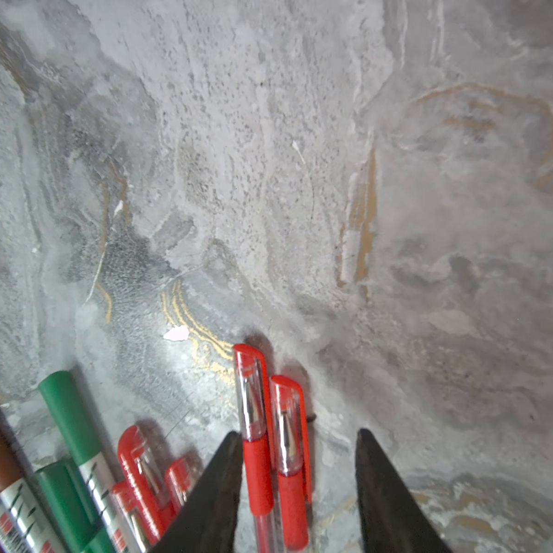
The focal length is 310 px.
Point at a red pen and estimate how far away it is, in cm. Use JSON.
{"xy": [252, 385], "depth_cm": 12.7}
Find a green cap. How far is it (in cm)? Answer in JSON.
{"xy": [59, 392], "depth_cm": 14.4}
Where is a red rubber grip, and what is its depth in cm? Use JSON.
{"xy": [255, 450], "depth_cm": 12.5}
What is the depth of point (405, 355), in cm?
11.8
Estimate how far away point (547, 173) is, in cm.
10.5
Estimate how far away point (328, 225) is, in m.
0.12
